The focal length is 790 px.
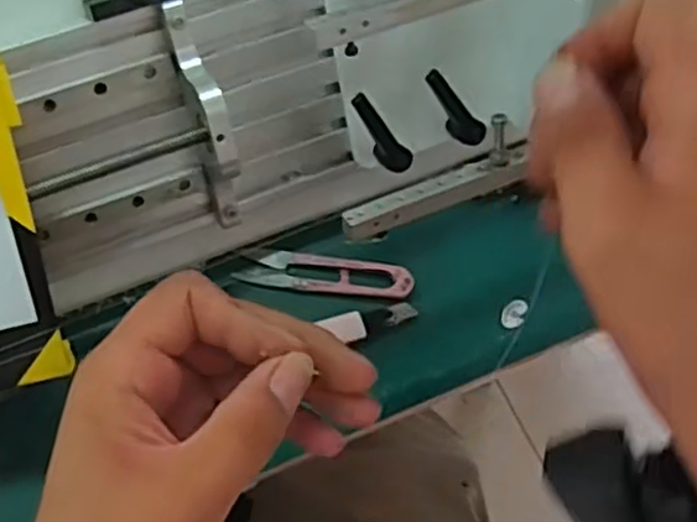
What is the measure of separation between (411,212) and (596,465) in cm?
12.4

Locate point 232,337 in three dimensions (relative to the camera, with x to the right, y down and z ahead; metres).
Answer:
(-0.044, 0.028, 0.291)

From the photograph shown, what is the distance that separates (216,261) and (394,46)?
15.6cm

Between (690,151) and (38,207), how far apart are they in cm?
27.4

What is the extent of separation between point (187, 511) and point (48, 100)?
201 millimetres

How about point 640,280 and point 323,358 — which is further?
point 323,358

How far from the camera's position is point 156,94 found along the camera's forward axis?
0.38m

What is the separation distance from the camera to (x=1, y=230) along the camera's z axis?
1.085 ft

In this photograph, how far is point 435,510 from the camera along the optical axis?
59.6 cm

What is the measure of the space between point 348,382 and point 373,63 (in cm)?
19.2

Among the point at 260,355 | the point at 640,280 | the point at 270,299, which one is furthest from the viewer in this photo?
the point at 270,299

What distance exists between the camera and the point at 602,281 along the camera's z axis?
259 mm

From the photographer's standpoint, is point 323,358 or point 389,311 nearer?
point 323,358

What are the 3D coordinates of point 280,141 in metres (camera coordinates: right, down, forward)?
(-0.037, -0.064, 0.422)

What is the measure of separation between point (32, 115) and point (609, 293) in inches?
10.05

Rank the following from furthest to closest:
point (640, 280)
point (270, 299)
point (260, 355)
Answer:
point (270, 299), point (260, 355), point (640, 280)

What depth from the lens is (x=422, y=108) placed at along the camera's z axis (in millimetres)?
442

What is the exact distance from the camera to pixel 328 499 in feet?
1.92

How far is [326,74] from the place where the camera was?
0.41 m

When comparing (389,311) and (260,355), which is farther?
(389,311)

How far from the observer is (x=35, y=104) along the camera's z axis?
34.9cm

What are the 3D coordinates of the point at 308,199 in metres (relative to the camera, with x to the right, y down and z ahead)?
(-0.023, -0.035, 0.445)

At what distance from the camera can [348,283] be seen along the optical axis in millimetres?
464
